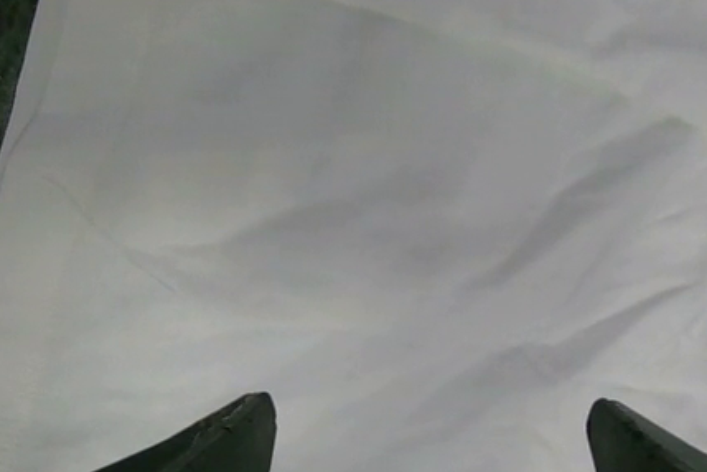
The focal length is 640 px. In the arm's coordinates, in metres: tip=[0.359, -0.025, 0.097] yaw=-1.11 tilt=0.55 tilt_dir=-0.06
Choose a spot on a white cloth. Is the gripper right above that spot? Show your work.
White cloth: pixel (444, 188)
Going straight down, the gripper lands at: (363, 292)
Offset right in the image ≈ 0.028 m
Offset up in the image ≈ 0.034 m
Image right, in the arm's axes = (cos(yaw), sin(yaw)) = (cos(-1.11), sin(-1.11)) = (0.445, -0.896)
Image up, in the arm's axes = (-sin(yaw), cos(yaw)) = (0.896, 0.445)
Move = offset right × image right + offset up × image up = 0.028 × (0.445, -0.896) + 0.034 × (0.896, 0.445) = (0.043, -0.010) m
Target = tip + move = (0.359, -0.025) + (0.043, -0.010) = (0.402, -0.035) m
Distance to move = √(0.043² + (-0.010)²) = 0.044 m
Lined up (within 0.02 m)? 0.044 ≥ 0.02, so no
